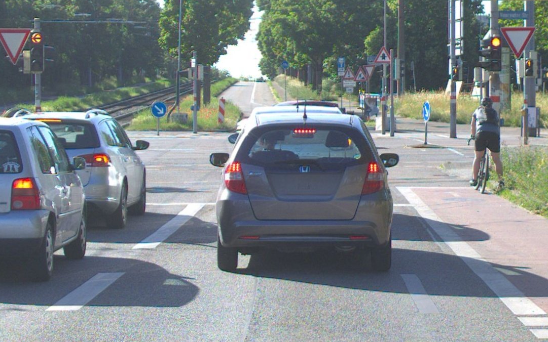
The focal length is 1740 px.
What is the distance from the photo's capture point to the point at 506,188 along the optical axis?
32034 millimetres

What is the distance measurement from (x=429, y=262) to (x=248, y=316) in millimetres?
5218

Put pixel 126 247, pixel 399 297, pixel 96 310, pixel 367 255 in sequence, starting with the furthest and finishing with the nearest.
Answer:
pixel 126 247 → pixel 367 255 → pixel 399 297 → pixel 96 310

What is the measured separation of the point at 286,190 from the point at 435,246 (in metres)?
3.89

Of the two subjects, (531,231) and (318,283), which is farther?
(531,231)

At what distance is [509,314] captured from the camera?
13269 millimetres

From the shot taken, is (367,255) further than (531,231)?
No

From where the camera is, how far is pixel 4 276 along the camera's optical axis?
15.9 meters

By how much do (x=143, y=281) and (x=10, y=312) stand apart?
2377 millimetres

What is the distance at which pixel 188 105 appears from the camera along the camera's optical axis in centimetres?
6655

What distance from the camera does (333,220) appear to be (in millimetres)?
16069

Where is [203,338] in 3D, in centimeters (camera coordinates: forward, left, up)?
(1180, 48, -113)

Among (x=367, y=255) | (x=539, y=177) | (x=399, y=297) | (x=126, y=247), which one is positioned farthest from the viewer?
(x=539, y=177)

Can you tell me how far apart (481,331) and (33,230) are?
4547 mm

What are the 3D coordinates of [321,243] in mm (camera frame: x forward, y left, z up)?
(16027, -436, -661)

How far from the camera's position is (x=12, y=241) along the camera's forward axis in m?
15.1

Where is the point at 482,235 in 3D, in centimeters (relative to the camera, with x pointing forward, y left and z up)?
(2147, -258, -80)

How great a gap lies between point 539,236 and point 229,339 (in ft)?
33.7

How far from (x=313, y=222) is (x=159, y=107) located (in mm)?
62307

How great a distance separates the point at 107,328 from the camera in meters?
12.2

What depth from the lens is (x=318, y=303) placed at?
13.8 metres

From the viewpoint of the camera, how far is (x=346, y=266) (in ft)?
55.8

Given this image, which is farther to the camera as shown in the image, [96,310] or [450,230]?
[450,230]
